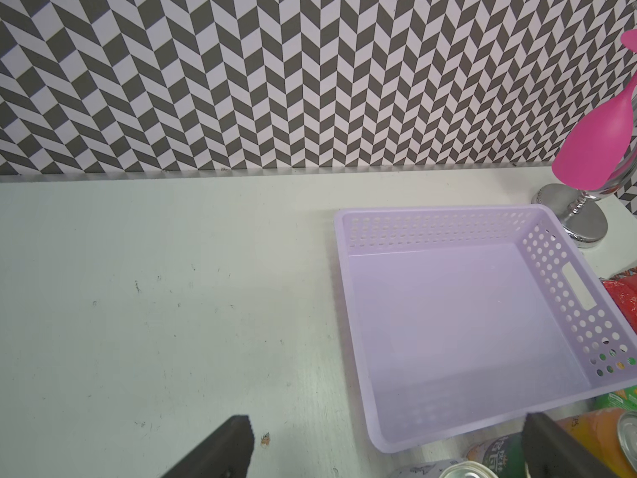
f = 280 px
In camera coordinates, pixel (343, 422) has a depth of 29 centimetres.
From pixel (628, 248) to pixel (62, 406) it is 87 centimetres.
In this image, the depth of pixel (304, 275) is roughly 40 centimetres.
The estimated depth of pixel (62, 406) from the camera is 32 centimetres.
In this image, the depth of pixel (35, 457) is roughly 30 centimetres.
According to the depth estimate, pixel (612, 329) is 29 centimetres from the camera.
